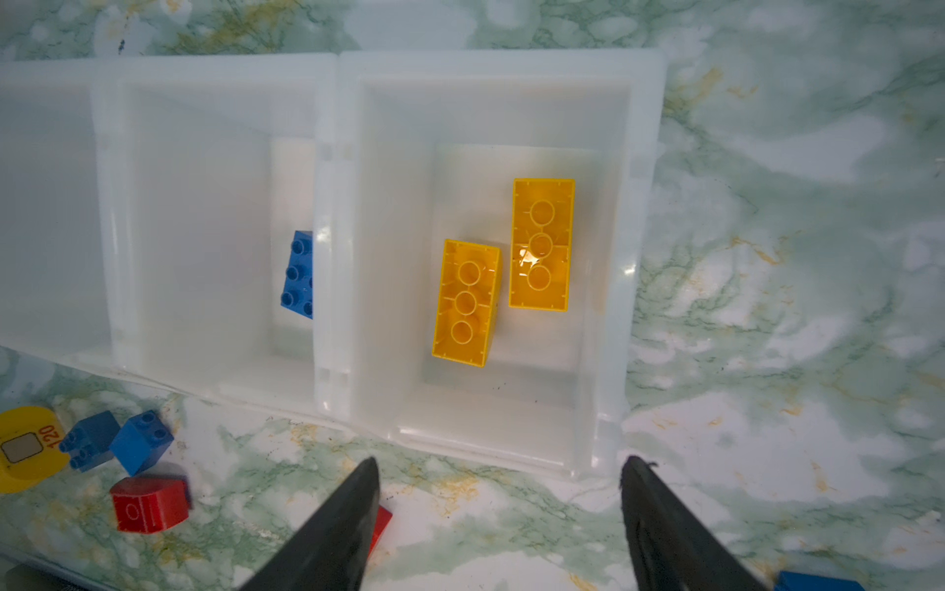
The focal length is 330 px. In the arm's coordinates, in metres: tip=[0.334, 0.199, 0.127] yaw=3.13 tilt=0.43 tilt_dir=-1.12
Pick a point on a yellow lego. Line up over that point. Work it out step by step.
Yellow lego: at (470, 272)
Spot straight below the gripper: (531, 359)
Gap right in the picture: about -0.032 m
Gap up in the picture: about 0.052 m
Picture right, in the arm's axes = (cos(yaw), sin(yaw)) = (cos(3.13), sin(3.13)) = (-1.000, 0.012)
Picture up, in the arm's axes = (-sin(yaw), cos(yaw)) = (-0.012, -1.000)
Move = gap right * picture right + gap up * picture up = -0.032 * (-1.000, 0.012) + 0.052 * (-0.012, -1.000) = (0.031, -0.052) m
Goal = tip + move = (0.334, 0.199) + (0.031, -0.052) = (0.365, 0.147) m
Length of the move = sqrt(0.031^2 + (-0.052)^2) = 0.061 m
Lined up before moving (within 0.02 m)? 0.061 >= 0.02, so no
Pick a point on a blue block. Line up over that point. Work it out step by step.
Blue block: at (142, 440)
Spot straight below the gripper: (531, 359)
Gap right in the picture: about -0.311 m
Gap up in the picture: about -0.076 m
Picture right, in the arm's axes = (cos(yaw), sin(yaw)) = (cos(3.13), sin(3.13)) = (-1.000, 0.012)
Picture up, in the arm's axes = (-sin(yaw), cos(yaw)) = (-0.012, -1.000)
Move = gap right * picture right + gap up * picture up = -0.311 * (-1.000, 0.012) + (-0.076) * (-0.012, -1.000) = (0.312, 0.072) m
Goal = tip + move = (0.334, 0.199) + (0.312, 0.072) = (0.646, 0.271) m
Length of the move = sqrt(0.312^2 + 0.072^2) = 0.320 m
Lined up before moving (within 0.02 m)? 0.320 >= 0.02, so no
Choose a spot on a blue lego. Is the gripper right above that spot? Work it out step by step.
Blue lego: at (297, 292)
Spot straight below the gripper: (531, 359)
Gap right in the picture: about -0.147 m
Gap up in the picture: about 0.039 m
Picture right, in the arm's axes = (cos(yaw), sin(yaw)) = (cos(3.13), sin(3.13)) = (-1.000, 0.012)
Picture up, in the arm's axes = (-sin(yaw), cos(yaw)) = (-0.012, -1.000)
Move = gap right * picture right + gap up * picture up = -0.147 * (-1.000, 0.012) + 0.039 * (-0.012, -1.000) = (0.147, -0.041) m
Goal = tip + move = (0.334, 0.199) + (0.147, -0.041) = (0.481, 0.158) m
Length of the move = sqrt(0.147^2 + (-0.041)^2) = 0.153 m
Lined up (within 0.02 m)? 0.153 >= 0.02, so no
